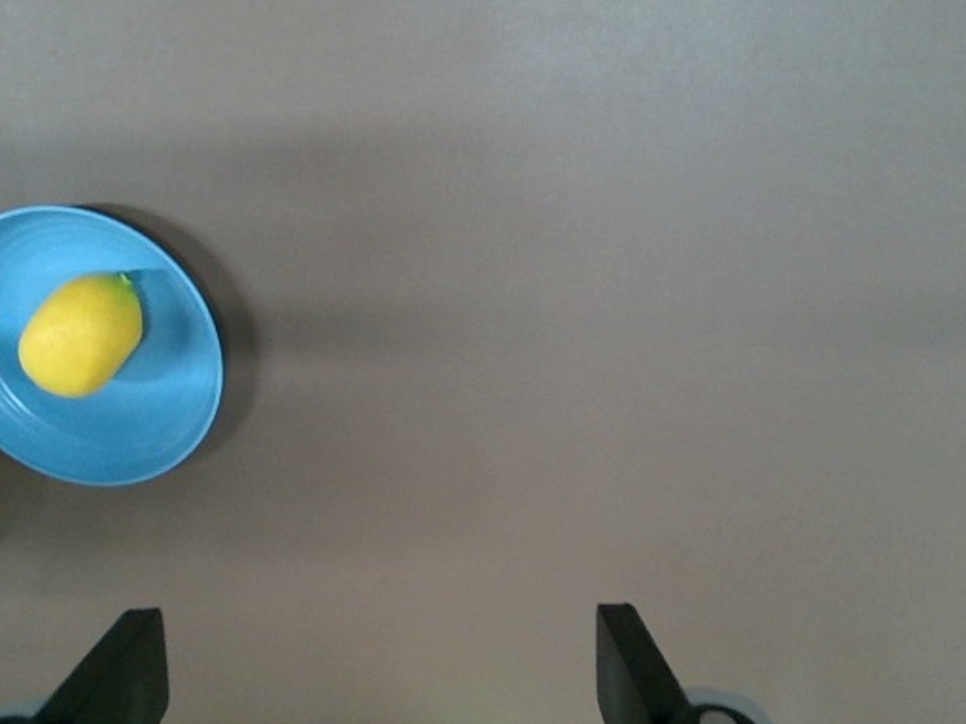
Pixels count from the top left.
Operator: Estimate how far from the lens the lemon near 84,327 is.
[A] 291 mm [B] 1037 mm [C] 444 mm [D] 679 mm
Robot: C
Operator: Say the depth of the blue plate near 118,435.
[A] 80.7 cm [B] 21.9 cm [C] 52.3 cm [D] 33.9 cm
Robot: C
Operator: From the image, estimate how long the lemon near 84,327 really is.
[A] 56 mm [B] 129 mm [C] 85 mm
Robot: C
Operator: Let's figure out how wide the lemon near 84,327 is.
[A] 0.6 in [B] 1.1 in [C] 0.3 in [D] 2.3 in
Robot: D
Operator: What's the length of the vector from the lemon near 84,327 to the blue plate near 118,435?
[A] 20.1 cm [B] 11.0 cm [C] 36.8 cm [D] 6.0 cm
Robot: B
